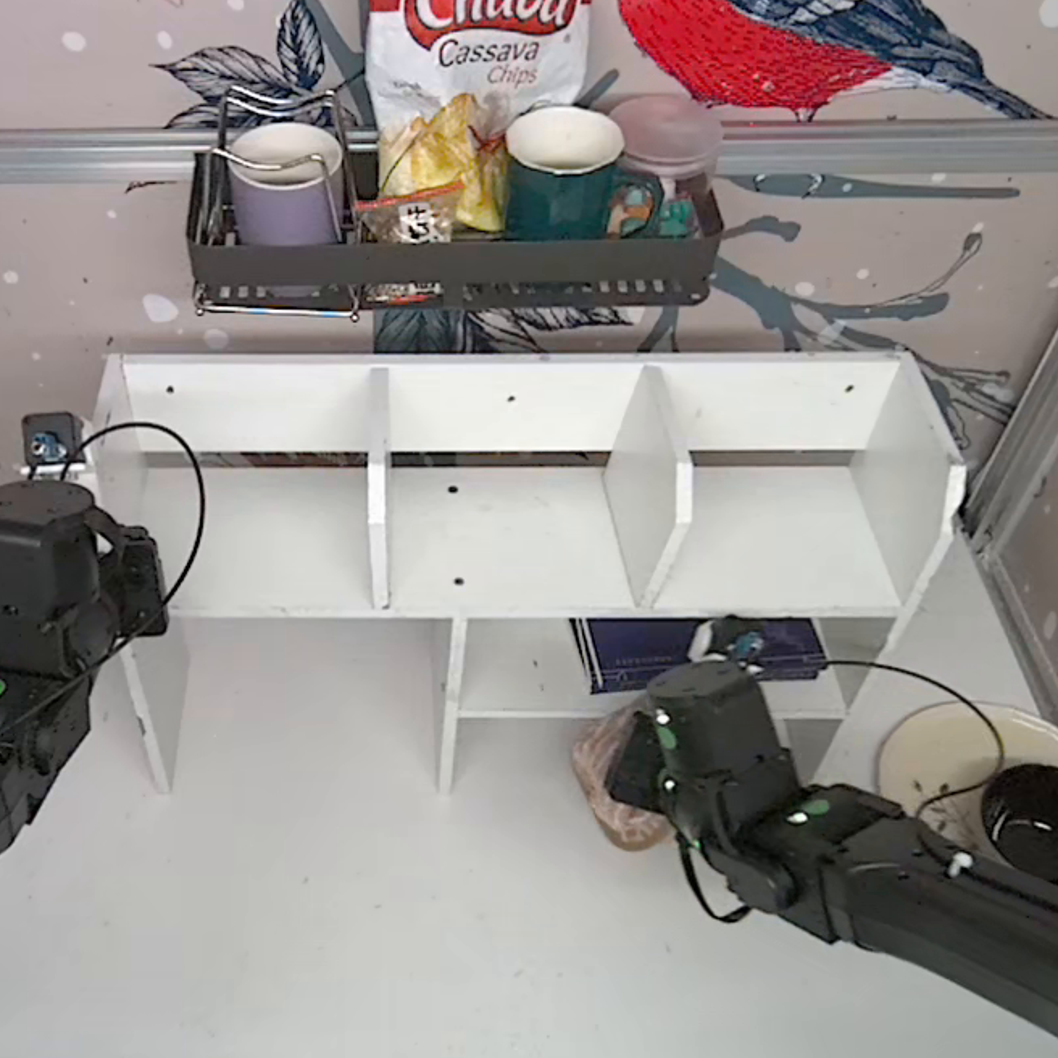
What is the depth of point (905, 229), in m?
1.059
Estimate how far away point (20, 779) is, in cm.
56.4
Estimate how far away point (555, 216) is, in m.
0.846
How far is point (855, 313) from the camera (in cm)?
112.7
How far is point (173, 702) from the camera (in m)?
1.097
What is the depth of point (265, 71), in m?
0.942
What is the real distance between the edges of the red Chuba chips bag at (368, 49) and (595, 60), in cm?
17.2
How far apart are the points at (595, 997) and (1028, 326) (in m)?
0.772
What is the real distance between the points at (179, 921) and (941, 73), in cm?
92.1
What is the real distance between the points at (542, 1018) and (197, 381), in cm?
54.9
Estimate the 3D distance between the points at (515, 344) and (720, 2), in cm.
34.8
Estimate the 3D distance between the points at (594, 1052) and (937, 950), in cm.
36.9
